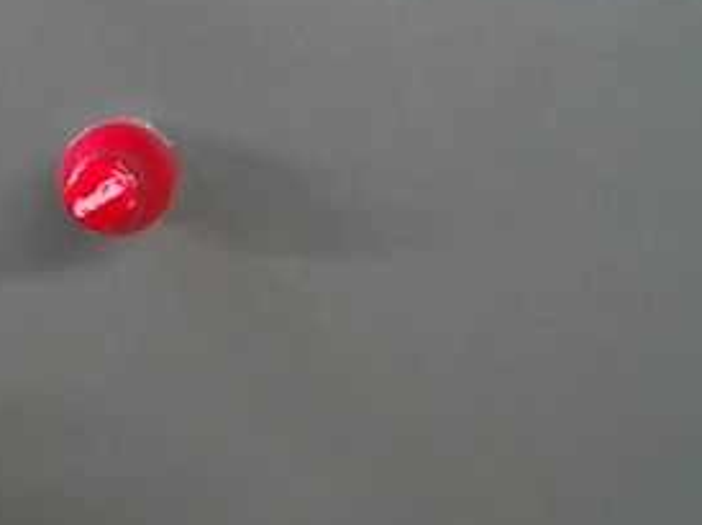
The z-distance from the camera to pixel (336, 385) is 0.568 metres.
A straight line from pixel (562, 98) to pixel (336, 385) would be 0.202 metres long.
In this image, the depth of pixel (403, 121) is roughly 0.551 metres.
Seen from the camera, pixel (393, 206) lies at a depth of 0.557 metres.
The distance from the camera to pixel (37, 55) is 0.516 metres.
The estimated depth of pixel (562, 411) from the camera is 0.590 metres.
